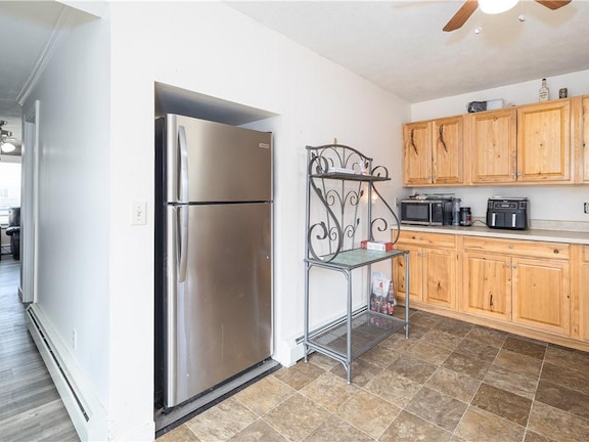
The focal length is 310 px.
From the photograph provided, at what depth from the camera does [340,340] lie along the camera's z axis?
2.67 meters

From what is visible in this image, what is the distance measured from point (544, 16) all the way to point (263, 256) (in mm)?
2625

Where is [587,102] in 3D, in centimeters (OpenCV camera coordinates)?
(267, -107, 271)

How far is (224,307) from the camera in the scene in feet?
6.81

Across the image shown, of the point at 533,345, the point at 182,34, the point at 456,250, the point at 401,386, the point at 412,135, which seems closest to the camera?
the point at 182,34

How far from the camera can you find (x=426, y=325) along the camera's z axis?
3138mm

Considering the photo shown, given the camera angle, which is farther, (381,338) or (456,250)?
(456,250)

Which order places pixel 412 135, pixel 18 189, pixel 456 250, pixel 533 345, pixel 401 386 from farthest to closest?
pixel 18 189 → pixel 412 135 → pixel 456 250 → pixel 533 345 → pixel 401 386

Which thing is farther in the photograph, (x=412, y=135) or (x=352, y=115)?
(x=412, y=135)

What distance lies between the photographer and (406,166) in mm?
3930

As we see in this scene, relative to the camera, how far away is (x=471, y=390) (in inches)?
81.5

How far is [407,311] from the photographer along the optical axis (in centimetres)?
285

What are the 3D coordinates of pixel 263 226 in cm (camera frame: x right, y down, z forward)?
(-23, 4, 233)

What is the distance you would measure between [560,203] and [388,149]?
188cm

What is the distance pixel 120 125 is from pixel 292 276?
5.19ft

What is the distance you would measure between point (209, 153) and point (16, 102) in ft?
12.2

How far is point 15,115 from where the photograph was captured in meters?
4.50

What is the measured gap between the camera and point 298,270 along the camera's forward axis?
2.56m

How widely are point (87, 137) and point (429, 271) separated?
3.35m

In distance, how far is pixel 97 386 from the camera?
5.86ft

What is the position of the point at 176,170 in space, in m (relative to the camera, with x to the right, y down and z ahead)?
(-0.68, -0.29, 1.82)

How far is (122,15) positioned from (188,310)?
1622mm

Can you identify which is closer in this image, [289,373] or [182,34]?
[182,34]
